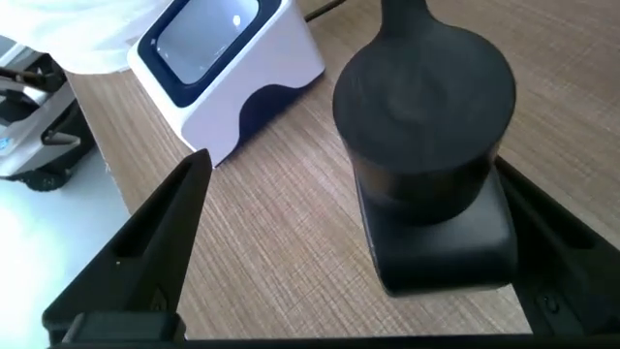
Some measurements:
Prompt: Determine whether point (x=87, y=67) is positioned farther from the camera than point (x=309, y=207). Answer in JSON.
Response: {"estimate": true}

Prompt: Estimate the distance between the camera and point (x=222, y=122). I need it in millimeters. Answer in JSON.
Response: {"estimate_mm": 203}

Prompt: From the camera, how far is point (x=171, y=30) in millimeters? Answer in JSON.
Response: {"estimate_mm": 215}

Prompt: the depth at point (x=239, y=91) in millimeters? Answer in JSON.
Response: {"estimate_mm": 195}

